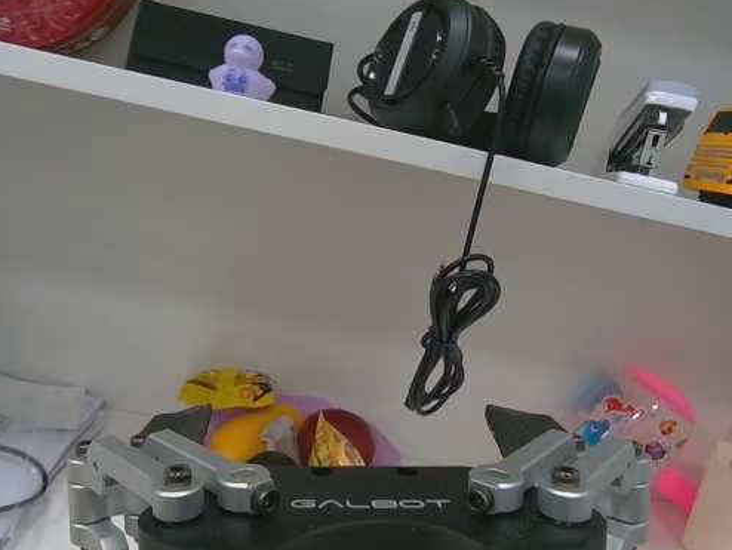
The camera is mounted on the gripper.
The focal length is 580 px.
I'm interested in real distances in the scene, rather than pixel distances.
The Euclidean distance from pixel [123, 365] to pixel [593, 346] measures 53.6cm.
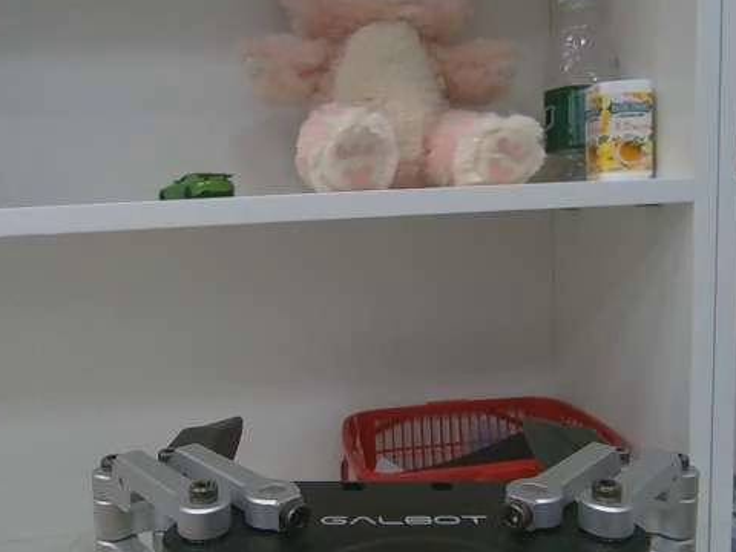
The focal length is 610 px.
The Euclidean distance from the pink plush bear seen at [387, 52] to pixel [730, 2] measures 26.1cm.
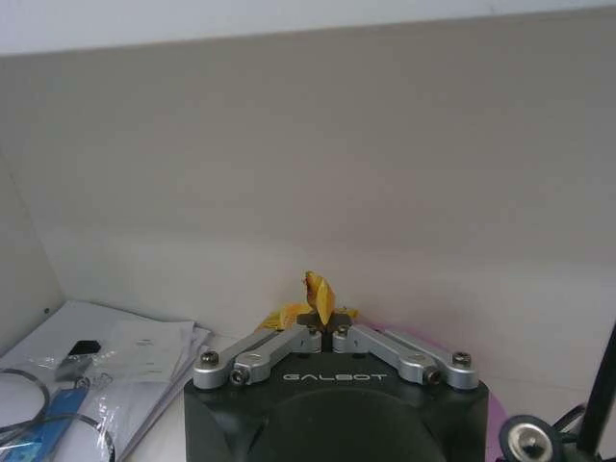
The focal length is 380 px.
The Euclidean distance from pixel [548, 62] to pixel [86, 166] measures 44.5cm.
